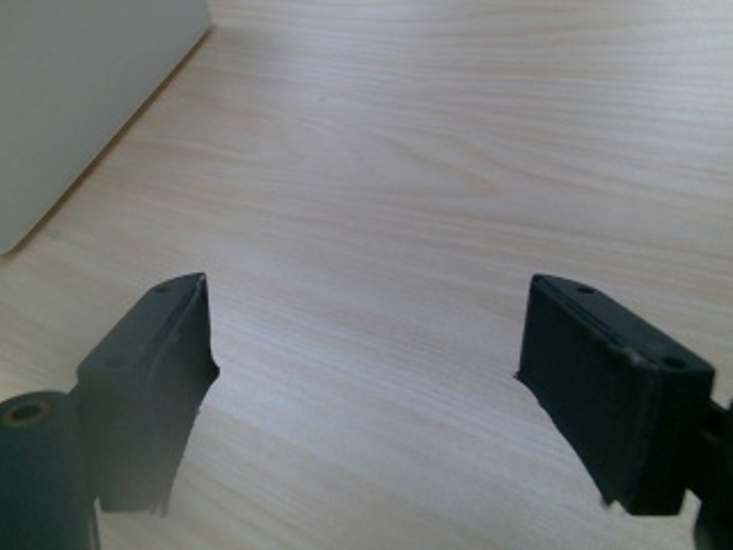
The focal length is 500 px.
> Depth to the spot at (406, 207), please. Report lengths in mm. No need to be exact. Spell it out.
Two hundred twenty-seven millimetres
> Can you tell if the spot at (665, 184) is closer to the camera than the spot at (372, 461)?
Nope
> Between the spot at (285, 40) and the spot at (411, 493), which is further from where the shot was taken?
The spot at (285, 40)
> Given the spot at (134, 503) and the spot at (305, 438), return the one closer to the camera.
The spot at (134, 503)
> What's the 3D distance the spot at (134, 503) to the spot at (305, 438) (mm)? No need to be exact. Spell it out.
One hundred seven millimetres
